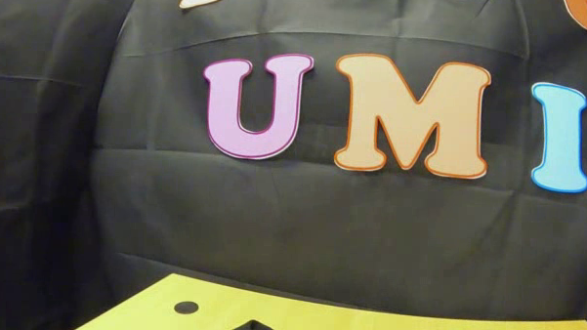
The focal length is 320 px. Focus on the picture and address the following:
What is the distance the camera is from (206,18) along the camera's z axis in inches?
35.24

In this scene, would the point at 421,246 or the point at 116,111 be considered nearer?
the point at 421,246

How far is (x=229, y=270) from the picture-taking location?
808 mm

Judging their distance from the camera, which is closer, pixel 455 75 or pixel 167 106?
pixel 455 75

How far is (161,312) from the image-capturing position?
1.719 ft

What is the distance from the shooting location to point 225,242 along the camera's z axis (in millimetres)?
816

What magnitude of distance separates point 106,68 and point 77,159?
1.263 ft

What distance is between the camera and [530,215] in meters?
0.596

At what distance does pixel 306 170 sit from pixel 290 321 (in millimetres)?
392

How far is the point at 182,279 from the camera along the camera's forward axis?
0.702 meters

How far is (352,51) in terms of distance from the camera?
754 mm

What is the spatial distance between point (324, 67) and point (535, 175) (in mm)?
575

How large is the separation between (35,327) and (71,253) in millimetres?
320

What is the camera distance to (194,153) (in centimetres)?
86.2

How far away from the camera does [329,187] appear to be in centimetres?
74.6

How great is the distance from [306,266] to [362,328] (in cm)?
25.5

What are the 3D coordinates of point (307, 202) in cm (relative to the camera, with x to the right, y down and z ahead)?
(3.3, 9.9, 75.9)

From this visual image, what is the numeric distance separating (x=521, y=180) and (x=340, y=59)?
20.91 inches

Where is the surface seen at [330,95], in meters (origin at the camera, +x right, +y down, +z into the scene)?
(0.087, -0.195, 0.761)

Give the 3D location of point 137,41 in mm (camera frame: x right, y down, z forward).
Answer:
(-534, -538, 977)

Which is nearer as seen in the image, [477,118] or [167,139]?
[477,118]
